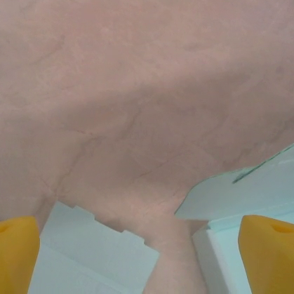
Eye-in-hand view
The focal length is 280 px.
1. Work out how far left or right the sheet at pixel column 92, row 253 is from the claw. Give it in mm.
left 37 mm
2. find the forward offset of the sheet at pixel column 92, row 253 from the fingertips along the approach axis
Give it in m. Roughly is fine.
0.09 m
